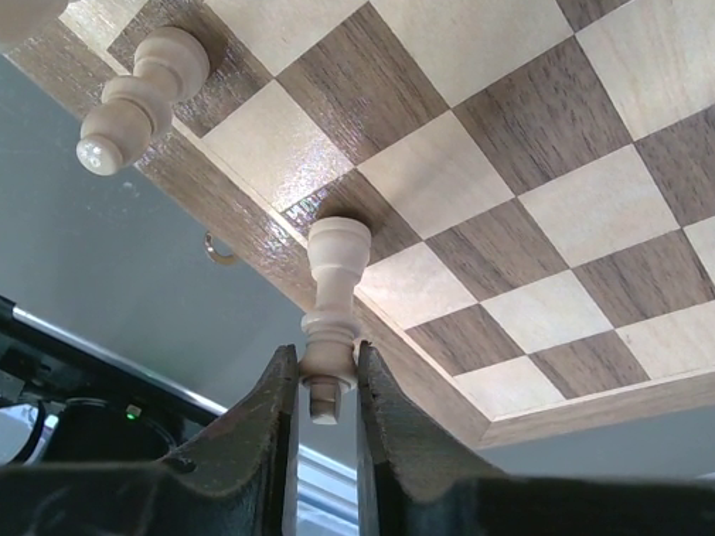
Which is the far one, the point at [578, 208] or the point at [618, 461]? point at [618, 461]
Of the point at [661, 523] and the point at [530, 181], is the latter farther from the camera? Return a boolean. true
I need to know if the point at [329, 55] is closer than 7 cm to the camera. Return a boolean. false
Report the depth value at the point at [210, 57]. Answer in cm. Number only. 13.2
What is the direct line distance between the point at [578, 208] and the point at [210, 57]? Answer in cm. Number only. 9.9
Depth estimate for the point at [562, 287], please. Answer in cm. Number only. 16.5
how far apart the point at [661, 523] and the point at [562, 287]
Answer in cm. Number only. 14.0
